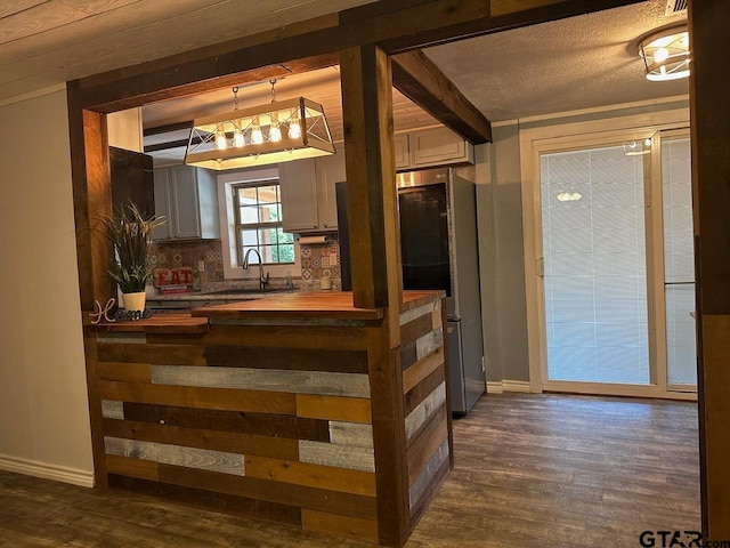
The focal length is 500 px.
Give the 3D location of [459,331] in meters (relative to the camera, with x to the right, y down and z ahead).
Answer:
(0.67, 0.41, 3.61)

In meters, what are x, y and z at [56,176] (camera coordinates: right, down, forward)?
(-1.66, -0.53, 2.72)

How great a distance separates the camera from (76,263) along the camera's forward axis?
2682mm

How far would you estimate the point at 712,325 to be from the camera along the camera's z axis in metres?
1.57

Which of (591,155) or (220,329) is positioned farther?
(591,155)

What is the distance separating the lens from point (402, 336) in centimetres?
215

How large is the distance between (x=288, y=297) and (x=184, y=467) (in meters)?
1.00

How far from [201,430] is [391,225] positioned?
52.7 inches

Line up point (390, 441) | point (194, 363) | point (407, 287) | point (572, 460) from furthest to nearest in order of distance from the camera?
point (407, 287), point (572, 460), point (194, 363), point (390, 441)

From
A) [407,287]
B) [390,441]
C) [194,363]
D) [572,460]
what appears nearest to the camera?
[390,441]

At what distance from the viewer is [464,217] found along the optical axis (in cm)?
381

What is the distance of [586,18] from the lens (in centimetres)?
225

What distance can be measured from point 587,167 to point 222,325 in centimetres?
307

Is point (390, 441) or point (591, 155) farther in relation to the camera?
point (591, 155)

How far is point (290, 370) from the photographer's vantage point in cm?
218

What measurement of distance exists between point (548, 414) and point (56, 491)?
3081 millimetres

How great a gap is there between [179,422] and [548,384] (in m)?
2.91

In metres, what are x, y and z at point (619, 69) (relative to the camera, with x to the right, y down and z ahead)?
(1.49, -1.20, 2.95)

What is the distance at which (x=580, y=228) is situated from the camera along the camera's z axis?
3.97 metres

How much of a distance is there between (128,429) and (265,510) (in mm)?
866

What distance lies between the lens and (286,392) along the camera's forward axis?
2193 mm

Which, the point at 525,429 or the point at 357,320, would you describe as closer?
the point at 357,320

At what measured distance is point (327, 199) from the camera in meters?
4.46
